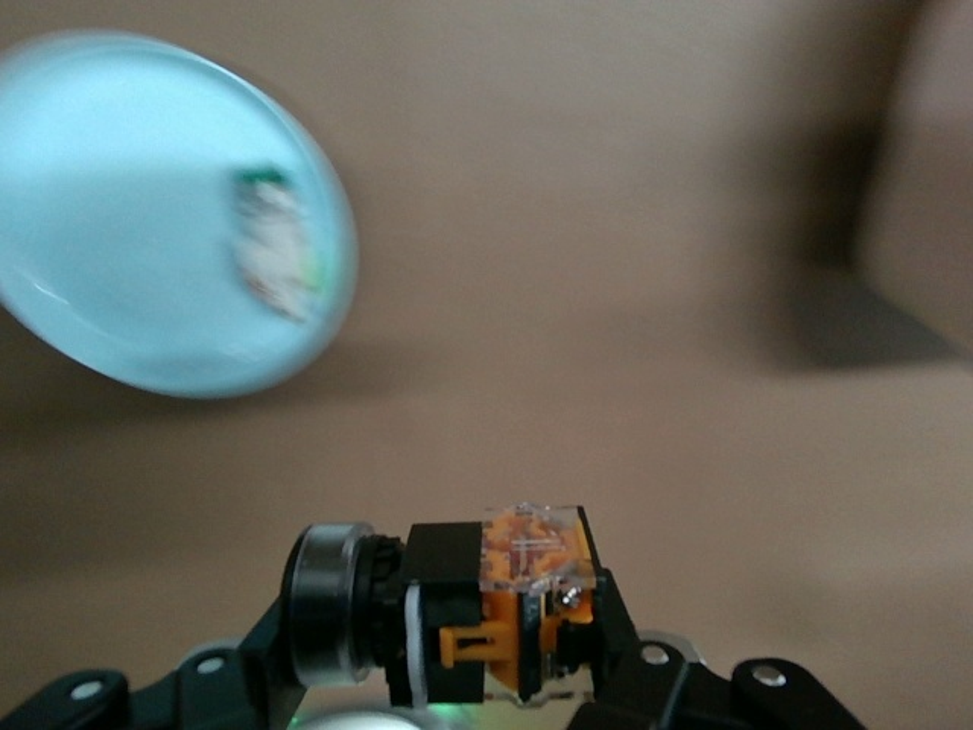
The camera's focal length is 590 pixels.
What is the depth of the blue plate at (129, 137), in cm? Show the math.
Real size: about 18.5 cm
Edges: (178, 49), (178, 394)
Apparent size = 394 - 49 = 345 px
Distance from the camera = focal length * real size / apparent size = 590 * 18.5 / 345 = 31.6 cm
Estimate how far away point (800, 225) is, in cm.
37.3
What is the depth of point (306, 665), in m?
0.121
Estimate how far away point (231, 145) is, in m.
0.304
